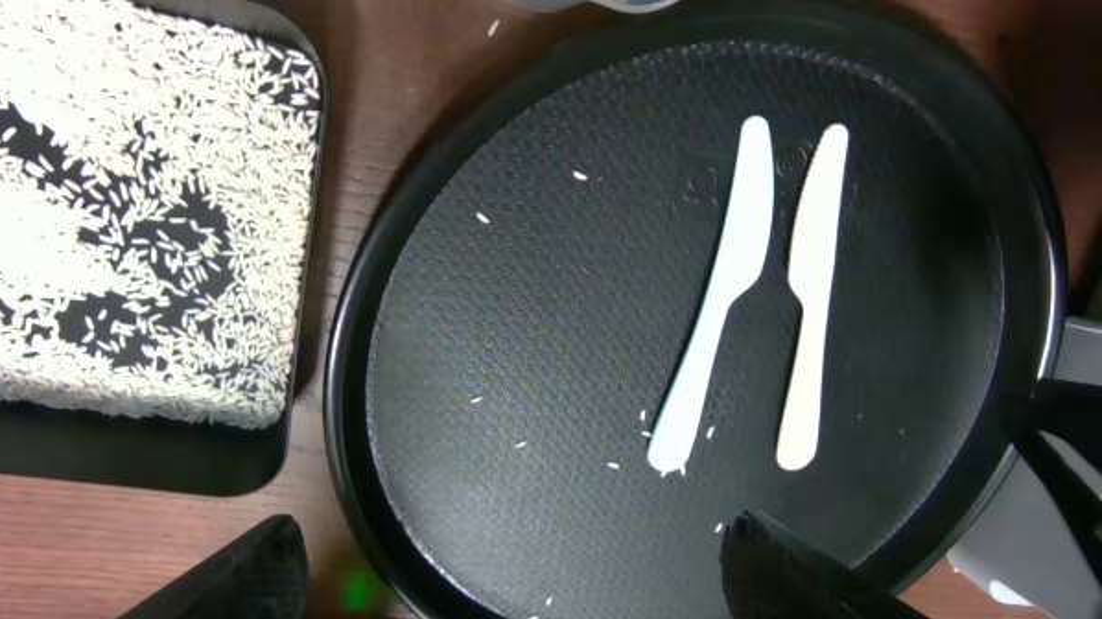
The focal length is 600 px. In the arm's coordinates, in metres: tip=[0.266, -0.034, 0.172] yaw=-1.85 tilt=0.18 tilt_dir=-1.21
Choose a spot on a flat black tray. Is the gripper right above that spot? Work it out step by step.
Flat black tray: at (109, 205)
Where the gripper would land: (454, 271)
Gap right in the picture ≈ -0.135 m
Gap up in the picture ≈ 0.030 m
Picture right, in the arm's axes = (cos(yaw), sin(yaw)) = (cos(-1.85), sin(-1.85)) = (-0.276, -0.961)
Picture up, in the arm's axes = (-sin(yaw), cos(yaw)) = (0.961, -0.276)
Move = gap right × picture right + gap up × picture up = -0.135 × (-0.276, -0.961) + 0.030 × (0.961, -0.276) = (0.066, 0.121) m
Target = tip + move = (0.266, -0.034) + (0.066, 0.121) = (0.332, 0.087) m
Distance to move = √(0.066² + 0.121²) = 0.138 m
Lined up (within 0.02 m)? 0.138 ≥ 0.02, so no
